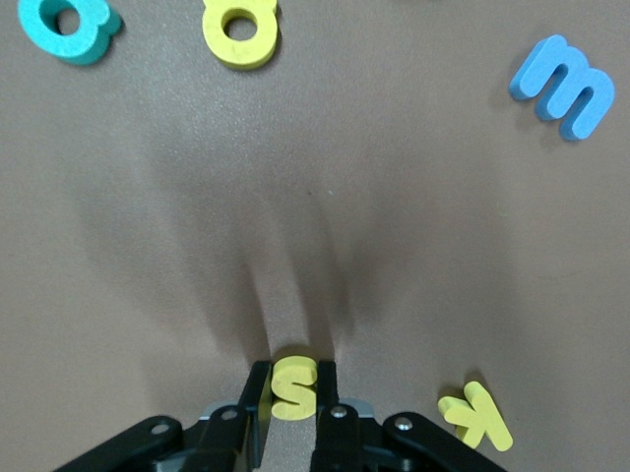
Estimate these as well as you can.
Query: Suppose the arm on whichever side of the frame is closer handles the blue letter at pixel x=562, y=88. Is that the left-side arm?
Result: no
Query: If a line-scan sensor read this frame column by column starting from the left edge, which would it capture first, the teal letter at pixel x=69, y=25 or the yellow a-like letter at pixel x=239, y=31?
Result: the teal letter
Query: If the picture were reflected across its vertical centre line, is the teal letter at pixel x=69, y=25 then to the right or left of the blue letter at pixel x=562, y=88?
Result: right
